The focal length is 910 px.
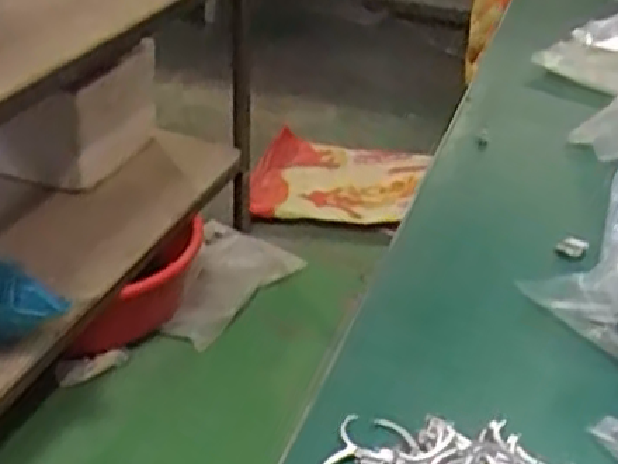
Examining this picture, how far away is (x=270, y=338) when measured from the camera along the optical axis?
1587 millimetres

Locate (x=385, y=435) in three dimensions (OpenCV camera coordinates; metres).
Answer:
(0.036, 0.095, 0.420)

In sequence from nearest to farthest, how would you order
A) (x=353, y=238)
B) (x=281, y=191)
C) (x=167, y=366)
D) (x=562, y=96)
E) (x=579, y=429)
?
(x=579, y=429) < (x=562, y=96) < (x=167, y=366) < (x=353, y=238) < (x=281, y=191)

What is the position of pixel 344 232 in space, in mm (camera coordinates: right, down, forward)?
(71, 2, 1797)

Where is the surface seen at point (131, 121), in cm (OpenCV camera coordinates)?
(-33.5, -20.8, 172.2)

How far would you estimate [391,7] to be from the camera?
2451 mm

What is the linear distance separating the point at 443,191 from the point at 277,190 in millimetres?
1353

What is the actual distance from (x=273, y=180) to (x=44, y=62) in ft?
2.051

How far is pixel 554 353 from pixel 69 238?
116.5 centimetres

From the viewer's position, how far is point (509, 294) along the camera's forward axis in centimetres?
53.5

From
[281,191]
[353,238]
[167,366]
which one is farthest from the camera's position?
[281,191]

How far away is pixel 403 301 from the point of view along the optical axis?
53.2 centimetres

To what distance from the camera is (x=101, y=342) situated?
1583 millimetres

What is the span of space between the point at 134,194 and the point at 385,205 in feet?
1.680

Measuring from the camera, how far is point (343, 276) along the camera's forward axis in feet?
5.641

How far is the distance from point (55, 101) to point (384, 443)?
51.21 inches

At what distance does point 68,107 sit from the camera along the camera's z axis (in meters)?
1.583

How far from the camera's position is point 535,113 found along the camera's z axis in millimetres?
783

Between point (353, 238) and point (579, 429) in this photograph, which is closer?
point (579, 429)

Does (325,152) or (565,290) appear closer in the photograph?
(565,290)

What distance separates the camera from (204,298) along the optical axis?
1.641 metres

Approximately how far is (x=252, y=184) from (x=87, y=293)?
64.3cm

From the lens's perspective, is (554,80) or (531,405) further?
(554,80)
